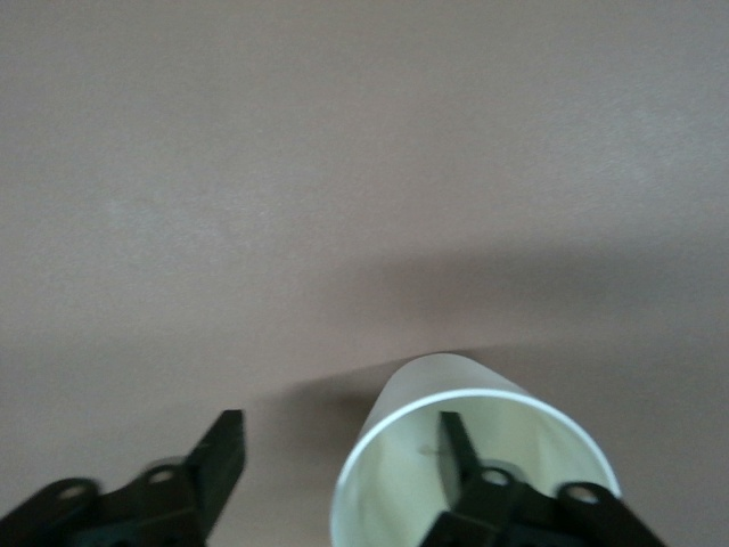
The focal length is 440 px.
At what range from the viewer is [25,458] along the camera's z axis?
20.6 cm

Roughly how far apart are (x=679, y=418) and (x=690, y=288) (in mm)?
59

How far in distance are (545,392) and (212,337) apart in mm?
153

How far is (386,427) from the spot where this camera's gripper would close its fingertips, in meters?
0.040

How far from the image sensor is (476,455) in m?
0.126

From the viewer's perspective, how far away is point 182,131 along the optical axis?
19.6 cm

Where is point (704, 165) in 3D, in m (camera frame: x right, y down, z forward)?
(0.147, -0.049, 0.191)

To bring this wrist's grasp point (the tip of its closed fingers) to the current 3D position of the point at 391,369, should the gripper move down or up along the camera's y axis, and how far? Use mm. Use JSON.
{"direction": "up", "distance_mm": 21}

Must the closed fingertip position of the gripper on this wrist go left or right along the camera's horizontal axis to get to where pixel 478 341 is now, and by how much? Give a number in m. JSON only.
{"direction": "right", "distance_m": 0.060}

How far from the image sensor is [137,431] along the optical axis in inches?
8.04

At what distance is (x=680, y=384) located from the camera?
0.645ft

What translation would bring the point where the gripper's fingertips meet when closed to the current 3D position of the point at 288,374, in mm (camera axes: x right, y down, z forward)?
(-26, -19, 36)

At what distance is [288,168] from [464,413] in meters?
0.135

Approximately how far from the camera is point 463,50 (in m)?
0.191

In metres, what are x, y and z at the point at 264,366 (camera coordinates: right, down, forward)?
(-0.047, 0.040, 0.201)

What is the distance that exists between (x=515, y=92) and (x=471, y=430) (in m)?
0.150

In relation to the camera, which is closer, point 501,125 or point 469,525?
point 469,525

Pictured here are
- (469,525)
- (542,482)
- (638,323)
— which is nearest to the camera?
(469,525)

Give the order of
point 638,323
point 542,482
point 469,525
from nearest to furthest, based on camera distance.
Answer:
point 469,525 < point 542,482 < point 638,323

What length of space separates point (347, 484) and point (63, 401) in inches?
6.36

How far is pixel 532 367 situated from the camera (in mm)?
198

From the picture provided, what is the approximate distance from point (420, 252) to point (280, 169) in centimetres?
7.2

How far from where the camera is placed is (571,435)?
132 millimetres

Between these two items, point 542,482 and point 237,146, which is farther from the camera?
point 237,146

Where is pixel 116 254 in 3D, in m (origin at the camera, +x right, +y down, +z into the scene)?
(-0.115, -0.011, 0.200)

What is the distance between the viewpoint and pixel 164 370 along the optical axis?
0.202 meters

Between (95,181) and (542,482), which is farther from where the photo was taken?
(95,181)
